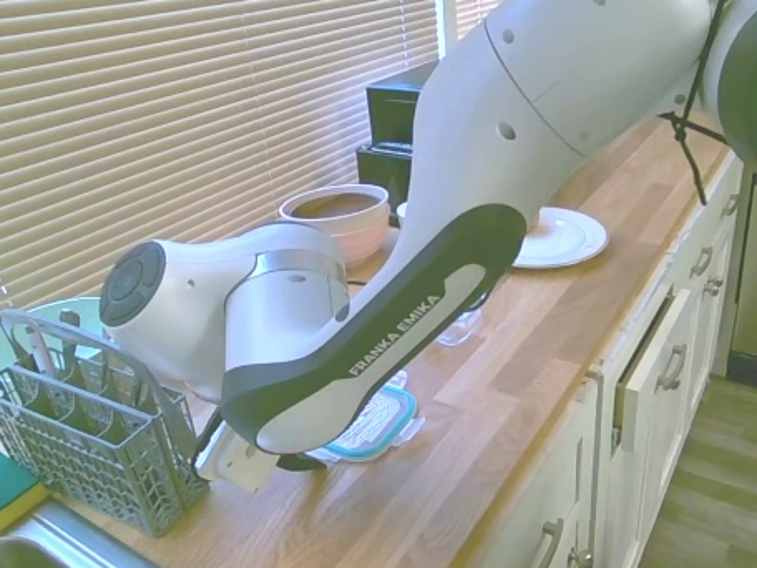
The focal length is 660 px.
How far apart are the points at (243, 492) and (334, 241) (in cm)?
27.0
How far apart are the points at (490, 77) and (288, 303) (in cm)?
21.6
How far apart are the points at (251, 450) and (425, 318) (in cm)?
30.3
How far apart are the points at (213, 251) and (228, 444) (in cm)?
19.8
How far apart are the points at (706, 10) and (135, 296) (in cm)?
40.9
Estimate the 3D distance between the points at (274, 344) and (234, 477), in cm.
22.7
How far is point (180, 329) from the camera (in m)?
0.480
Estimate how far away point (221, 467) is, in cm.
58.5
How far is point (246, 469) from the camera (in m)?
0.612
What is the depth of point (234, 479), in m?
0.602
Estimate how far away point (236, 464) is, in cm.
59.9
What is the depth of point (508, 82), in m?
0.365
